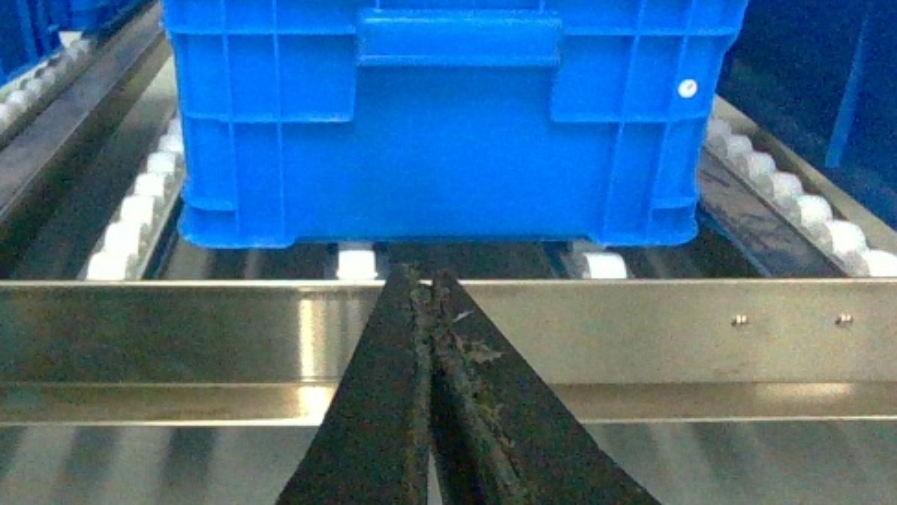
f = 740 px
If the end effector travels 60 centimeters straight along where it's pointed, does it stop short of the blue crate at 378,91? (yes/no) no
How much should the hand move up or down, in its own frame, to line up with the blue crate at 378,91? down: 10.1 centimeters
